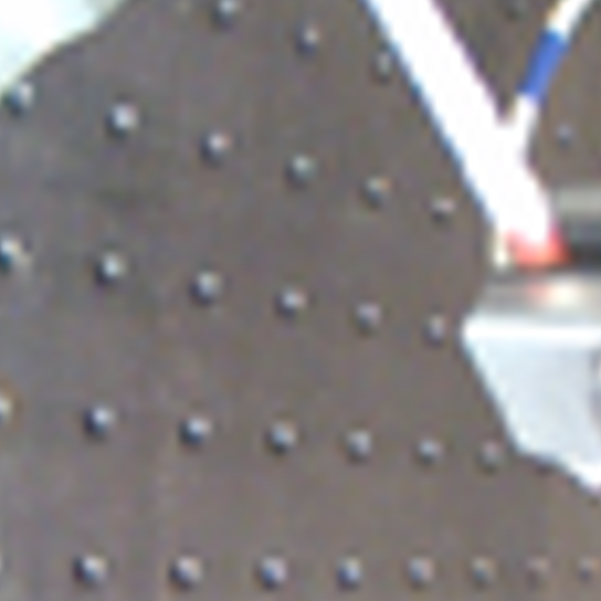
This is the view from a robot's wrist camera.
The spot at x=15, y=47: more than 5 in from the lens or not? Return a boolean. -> true
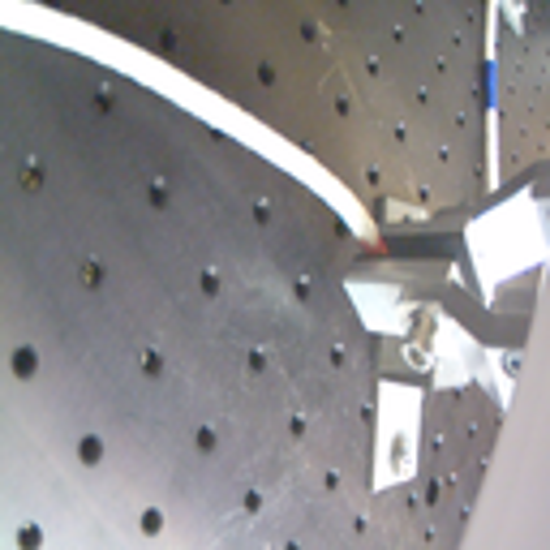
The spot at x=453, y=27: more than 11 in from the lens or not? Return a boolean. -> false
